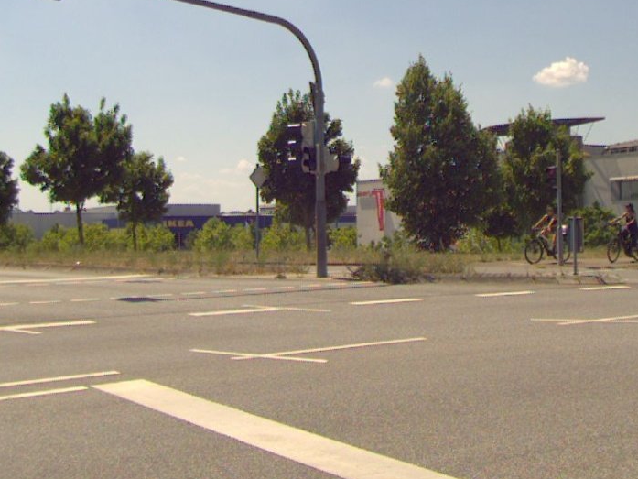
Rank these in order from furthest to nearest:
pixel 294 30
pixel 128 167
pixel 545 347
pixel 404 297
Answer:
pixel 128 167 → pixel 294 30 → pixel 404 297 → pixel 545 347

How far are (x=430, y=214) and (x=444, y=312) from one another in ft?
87.3

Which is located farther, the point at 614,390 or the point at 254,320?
the point at 254,320

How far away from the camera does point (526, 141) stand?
1842 inches

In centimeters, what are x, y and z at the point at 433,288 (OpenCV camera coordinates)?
(203, 83, 1612)

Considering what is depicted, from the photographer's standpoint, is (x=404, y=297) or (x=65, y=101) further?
(x=65, y=101)

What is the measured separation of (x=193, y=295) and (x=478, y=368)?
6948 mm

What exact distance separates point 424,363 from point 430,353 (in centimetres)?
62

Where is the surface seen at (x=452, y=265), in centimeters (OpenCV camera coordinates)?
(293, 54, 1987)

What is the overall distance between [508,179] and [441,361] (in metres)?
39.0

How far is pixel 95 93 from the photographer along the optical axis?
1879 inches

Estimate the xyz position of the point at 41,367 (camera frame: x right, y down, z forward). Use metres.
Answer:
(-2.44, 1.08, 7.92)

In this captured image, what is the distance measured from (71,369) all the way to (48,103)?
4223 cm

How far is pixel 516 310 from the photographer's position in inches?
511

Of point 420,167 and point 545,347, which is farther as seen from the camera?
point 420,167

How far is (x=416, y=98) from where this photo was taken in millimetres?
40075

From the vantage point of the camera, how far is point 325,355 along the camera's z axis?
28.9 feet

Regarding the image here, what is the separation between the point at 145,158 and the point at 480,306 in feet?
147

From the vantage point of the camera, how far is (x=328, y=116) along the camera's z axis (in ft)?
152

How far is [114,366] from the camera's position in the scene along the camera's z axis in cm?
794

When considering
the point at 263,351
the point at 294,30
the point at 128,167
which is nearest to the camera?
the point at 263,351

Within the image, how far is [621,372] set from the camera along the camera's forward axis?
8.34m

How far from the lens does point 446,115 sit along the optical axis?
38272 mm
